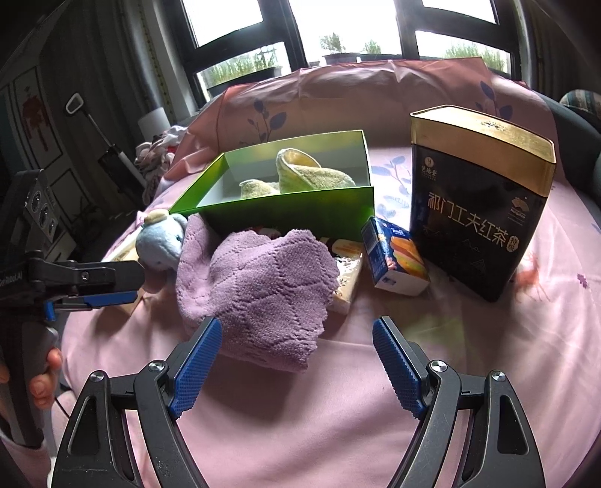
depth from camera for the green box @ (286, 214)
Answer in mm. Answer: 248 millimetres
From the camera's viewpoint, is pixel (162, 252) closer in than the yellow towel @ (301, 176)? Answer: yes
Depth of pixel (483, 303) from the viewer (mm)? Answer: 163 millimetres
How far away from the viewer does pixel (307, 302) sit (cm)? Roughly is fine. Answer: 16 centimetres
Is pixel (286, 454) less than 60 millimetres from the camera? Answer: no
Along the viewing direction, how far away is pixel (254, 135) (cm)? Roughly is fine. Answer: 58 centimetres
